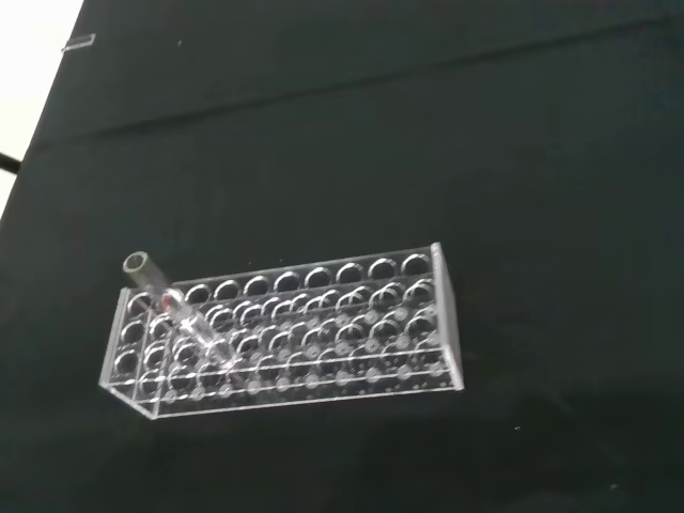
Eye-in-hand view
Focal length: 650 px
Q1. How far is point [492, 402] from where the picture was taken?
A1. 18.0 inches

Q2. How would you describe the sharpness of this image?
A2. The image is somewhat soft and slightly blurred.

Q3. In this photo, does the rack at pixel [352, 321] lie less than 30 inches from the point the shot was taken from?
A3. yep

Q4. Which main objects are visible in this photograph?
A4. A clear rack and a test tube.

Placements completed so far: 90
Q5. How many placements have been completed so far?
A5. A total of 90 placements have been completed so far.

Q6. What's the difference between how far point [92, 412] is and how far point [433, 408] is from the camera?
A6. 3.0 inches

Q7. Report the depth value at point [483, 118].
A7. 23.7 inches

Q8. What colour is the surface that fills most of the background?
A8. The surface is very dark, close to black.

